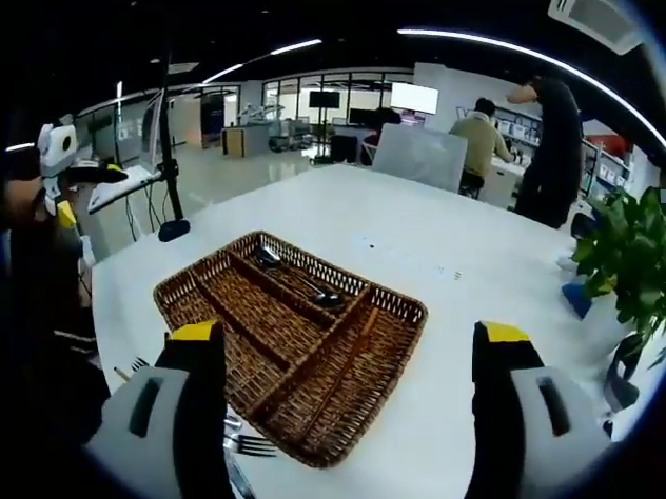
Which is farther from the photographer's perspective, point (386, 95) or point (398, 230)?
point (386, 95)

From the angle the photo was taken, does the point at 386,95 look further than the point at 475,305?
Yes

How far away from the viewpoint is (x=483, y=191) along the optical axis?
2.120 m

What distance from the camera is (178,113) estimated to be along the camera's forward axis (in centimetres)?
414.3

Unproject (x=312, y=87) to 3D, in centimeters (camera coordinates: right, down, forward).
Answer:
(-62.5, -437.1, 489.8)

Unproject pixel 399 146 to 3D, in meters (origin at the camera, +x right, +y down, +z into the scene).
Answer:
(0.325, -0.500, 0.972)

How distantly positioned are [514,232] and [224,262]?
2.879 ft

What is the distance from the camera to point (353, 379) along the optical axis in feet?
0.793

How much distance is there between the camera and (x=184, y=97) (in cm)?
400.4

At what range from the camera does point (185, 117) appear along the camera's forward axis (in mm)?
4359

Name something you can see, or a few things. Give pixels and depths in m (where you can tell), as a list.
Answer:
- plant (627,260)
- basket (170,295): 0.300 m
- spoons (328,298): 0.341 m

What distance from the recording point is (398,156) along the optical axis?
3.240ft

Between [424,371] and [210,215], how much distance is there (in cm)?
65.4

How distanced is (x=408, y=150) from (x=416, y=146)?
46 mm

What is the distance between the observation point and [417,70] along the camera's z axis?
372.3 centimetres

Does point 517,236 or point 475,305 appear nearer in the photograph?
point 475,305

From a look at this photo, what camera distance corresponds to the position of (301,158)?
4.534 meters

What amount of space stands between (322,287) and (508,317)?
0.358m
